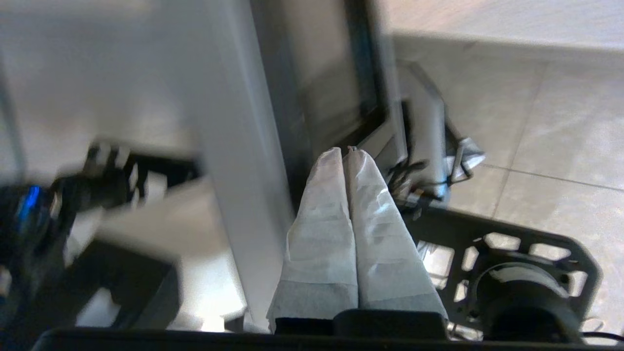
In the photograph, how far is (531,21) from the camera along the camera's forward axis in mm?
279
